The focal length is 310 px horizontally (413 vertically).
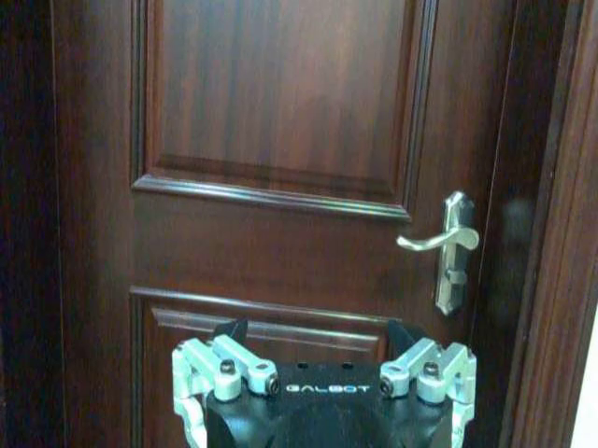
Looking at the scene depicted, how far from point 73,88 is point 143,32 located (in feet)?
0.357

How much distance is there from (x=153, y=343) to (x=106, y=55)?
299 mm

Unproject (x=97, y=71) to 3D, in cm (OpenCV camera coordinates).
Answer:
(-26.7, -15.3, 39.4)

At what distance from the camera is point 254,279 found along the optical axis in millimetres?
425

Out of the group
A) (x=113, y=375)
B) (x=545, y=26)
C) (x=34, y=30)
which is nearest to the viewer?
(x=545, y=26)

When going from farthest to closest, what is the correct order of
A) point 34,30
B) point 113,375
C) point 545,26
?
point 113,375 → point 34,30 → point 545,26

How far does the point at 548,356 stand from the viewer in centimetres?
32.3

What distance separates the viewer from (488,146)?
0.396m

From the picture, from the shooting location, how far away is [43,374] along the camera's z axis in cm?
41.6

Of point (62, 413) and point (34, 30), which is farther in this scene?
point (62, 413)

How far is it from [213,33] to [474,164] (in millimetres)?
363

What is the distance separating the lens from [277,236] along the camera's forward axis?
1.366 ft

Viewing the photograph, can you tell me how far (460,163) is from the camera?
400 millimetres

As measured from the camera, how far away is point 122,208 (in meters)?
0.416

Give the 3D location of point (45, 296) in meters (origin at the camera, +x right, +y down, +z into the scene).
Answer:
(-0.346, 0.069, 0.408)

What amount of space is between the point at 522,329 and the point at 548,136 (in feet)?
0.520

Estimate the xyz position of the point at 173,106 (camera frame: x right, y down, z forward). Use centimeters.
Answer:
(-17.0, -12.0, 40.0)

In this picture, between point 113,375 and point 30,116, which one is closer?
point 30,116

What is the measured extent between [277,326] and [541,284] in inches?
12.39

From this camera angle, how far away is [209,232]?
418 millimetres

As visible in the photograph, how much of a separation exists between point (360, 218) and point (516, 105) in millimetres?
211

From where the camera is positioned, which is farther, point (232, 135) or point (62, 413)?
point (62, 413)

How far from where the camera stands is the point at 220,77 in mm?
395
